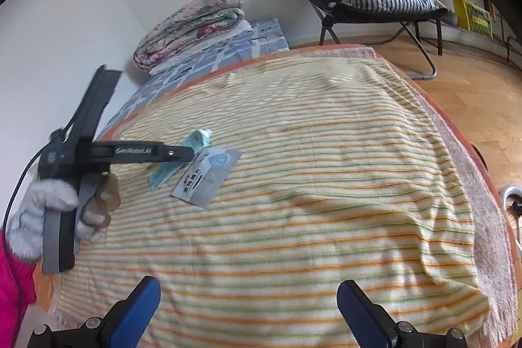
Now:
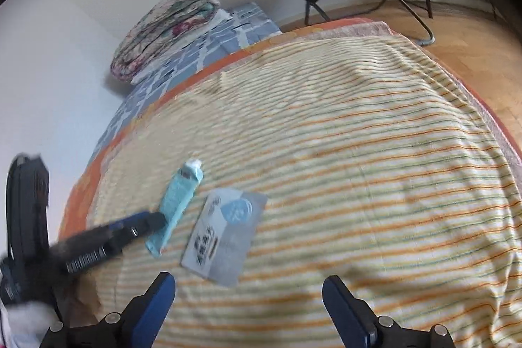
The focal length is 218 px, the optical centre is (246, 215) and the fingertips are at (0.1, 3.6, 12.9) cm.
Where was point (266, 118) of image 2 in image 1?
[255, 107]
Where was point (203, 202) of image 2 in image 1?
[197, 156]
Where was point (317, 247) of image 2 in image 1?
[270, 180]
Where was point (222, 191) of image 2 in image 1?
[212, 149]
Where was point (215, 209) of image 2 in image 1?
[204, 159]
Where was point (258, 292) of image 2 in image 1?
[223, 209]
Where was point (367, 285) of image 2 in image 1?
[301, 205]
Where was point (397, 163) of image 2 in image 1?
[340, 137]
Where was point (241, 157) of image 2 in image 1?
[230, 129]
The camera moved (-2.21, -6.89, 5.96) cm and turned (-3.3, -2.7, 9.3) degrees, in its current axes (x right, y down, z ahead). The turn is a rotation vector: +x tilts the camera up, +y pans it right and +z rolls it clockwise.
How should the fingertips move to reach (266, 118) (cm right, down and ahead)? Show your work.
Match in image 1: (255, 107)
Lens distortion: too large to triangulate
Depth ≈ 21.3 cm
Right of the camera ≈ 2.2 cm
Down from the camera ≈ -10.3 cm
Offset = (right, down, depth) - fingertips = (2.2, -10.3, 21.3) - (0.1, 3.6, 12.9) = (2.1, -13.9, 8.4) cm
Would closing now pinch that exact spot? no
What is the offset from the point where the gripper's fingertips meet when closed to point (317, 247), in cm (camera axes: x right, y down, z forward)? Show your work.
Match in image 1: (270, 180)
Lens distortion: small
Without the rotation = (270, 180) rotated by (3.3, 2.7, -9.3) degrees = (274, 162)
Disparity in y = 162 - 247 = -85 px
Pixels from centre = 162 - 215 = -53 px
Depth = (focal length * move down - pixels from centre * move ahead) / disparity = (218 * (-6.89) - (-53) * 5.96) / (-85) = (-1502.02 - (-315.88)) / (-85) = -1186.14 / (-85) = 14.0 cm
Right of the camera ≈ 4.7 cm
Down from the camera ≈ 2.1 cm
Offset = (right, down, depth) - fingertips = (4.7, 2.1, 14.0) - (0.1, 3.6, 12.9) = (4.6, -1.5, 1.1) cm
Would closing now pinch that exact spot? maybe
